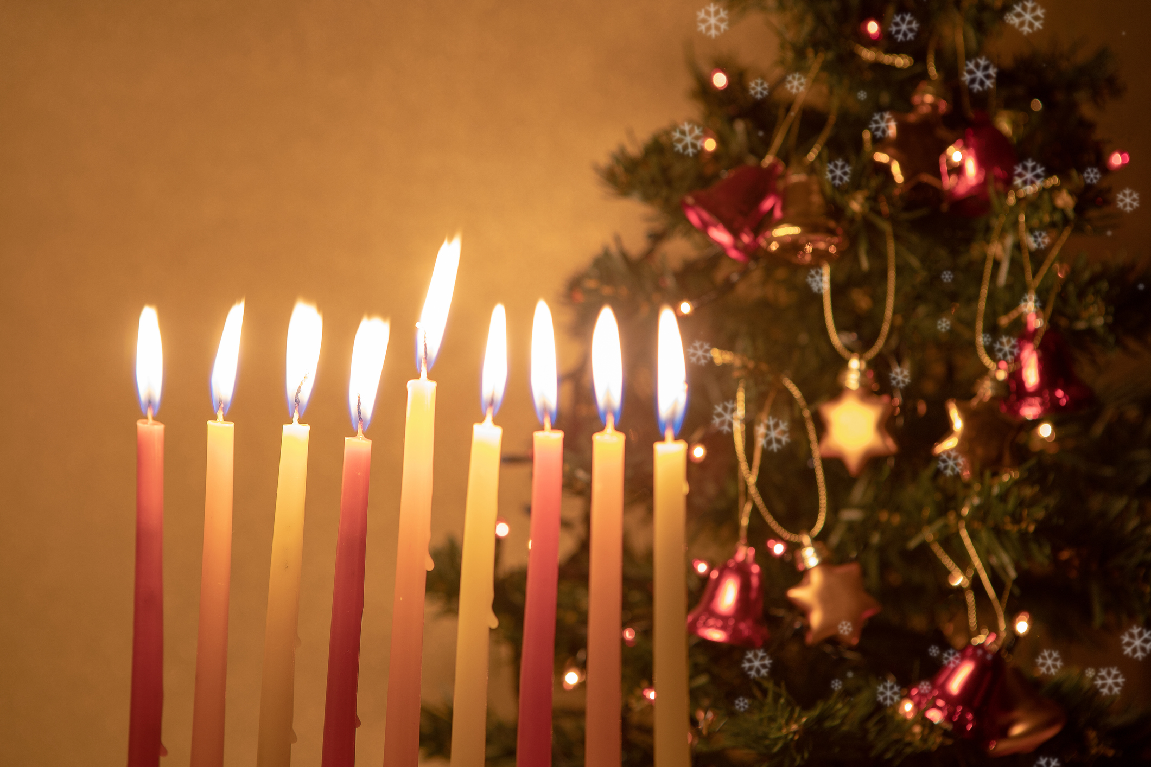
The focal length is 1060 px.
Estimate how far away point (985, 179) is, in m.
0.436
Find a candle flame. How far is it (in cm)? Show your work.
Pixel: (436, 305)
Endpoints: (420, 374), (456, 235)
Size in pixels = sqrt((456 - 420)^2 + (374 - 235)^2) = 144 px
Real size ≈ 3.9 cm
Depth = focal length * real size / size in pixels = 1060 * 3.9 / 144 = 28.7 cm
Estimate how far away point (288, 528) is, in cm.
28.6
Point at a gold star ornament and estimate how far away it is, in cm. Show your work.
Pixel: (832, 599)
Endpoints: (803, 548), (857, 643)
Size in pixels = sqrt((857 - 803)^2 + (643 - 548)^2) = 109 px
Real size ≈ 4.6 cm
Depth = focal length * real size / size in pixels = 1060 * 4.6 / 109 = 44.7 cm
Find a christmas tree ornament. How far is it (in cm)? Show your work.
Pixel: (737, 208)
Endpoints: (703, 232), (783, 167)
Size in pixels = sqrt((783 - 703)^2 + (232 - 167)^2) = 103 px
Real size ≈ 4.2 cm
Depth = focal length * real size / size in pixels = 1060 * 4.2 / 103 = 43.2 cm
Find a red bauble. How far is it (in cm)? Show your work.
Pixel: (1043, 376)
Endpoints: (1037, 313), (1044, 415)
Size in pixels = sqrt((1044 - 1037)^2 + (415 - 313)^2) = 102 px
Real size ≈ 4.2 cm
Depth = focal length * real size / size in pixels = 1060 * 4.2 / 102 = 43.6 cm
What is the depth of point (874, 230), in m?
0.465
